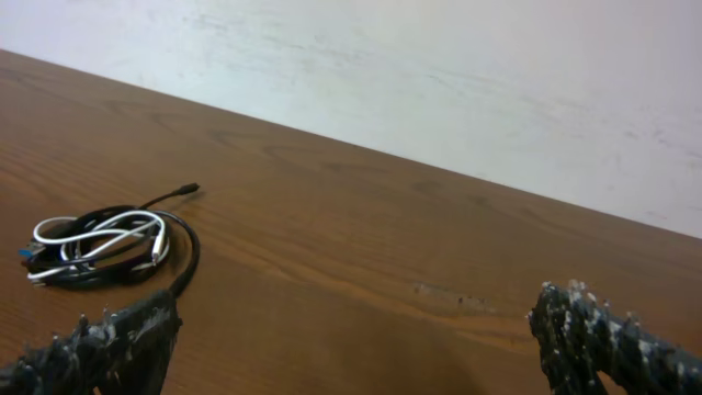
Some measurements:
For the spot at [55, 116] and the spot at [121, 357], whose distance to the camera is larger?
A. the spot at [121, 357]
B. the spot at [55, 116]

B

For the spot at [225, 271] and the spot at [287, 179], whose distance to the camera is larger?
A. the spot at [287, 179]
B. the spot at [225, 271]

A

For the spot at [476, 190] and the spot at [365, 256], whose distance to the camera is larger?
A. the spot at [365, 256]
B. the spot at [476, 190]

B

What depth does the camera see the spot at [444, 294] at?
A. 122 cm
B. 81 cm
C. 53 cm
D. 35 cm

D

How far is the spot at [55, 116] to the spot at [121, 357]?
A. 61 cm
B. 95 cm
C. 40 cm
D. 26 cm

A

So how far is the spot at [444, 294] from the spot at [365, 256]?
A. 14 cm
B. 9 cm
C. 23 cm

B

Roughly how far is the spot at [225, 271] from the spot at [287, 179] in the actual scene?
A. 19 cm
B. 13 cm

A

